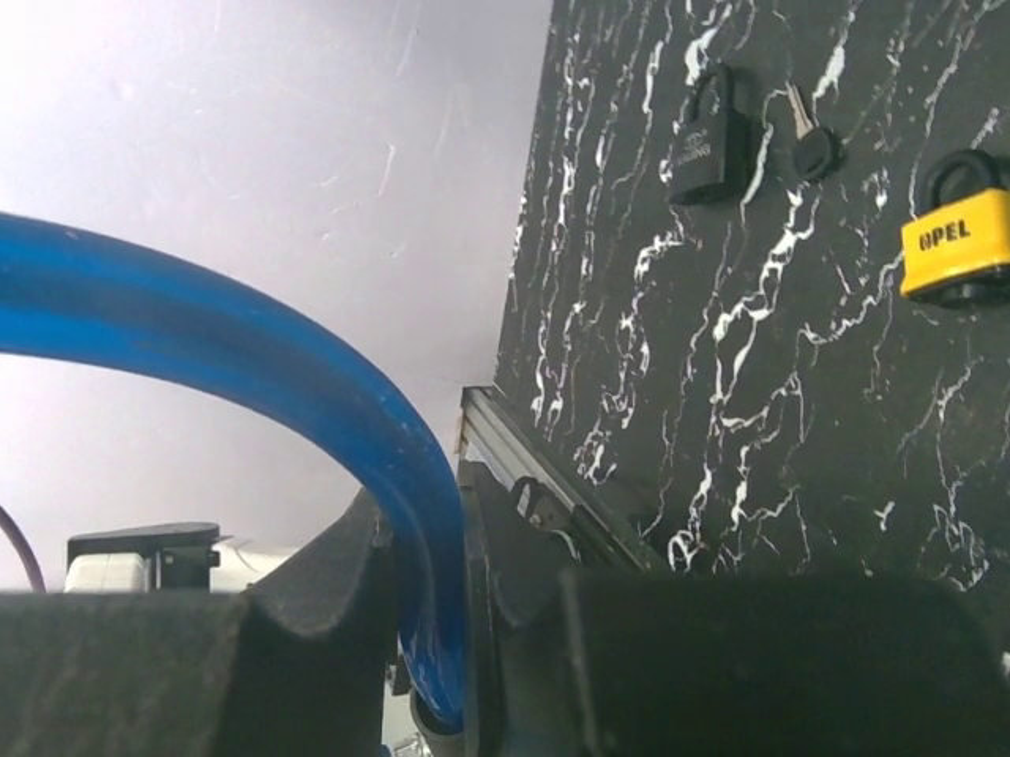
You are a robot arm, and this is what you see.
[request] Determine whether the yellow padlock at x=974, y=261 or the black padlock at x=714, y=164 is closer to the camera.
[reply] yellow padlock
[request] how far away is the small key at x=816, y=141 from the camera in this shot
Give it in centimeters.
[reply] 38.4
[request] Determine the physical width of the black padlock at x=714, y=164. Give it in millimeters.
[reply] 45
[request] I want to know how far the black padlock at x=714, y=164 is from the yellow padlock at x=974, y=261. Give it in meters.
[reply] 0.184
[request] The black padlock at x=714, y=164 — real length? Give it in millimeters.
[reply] 92
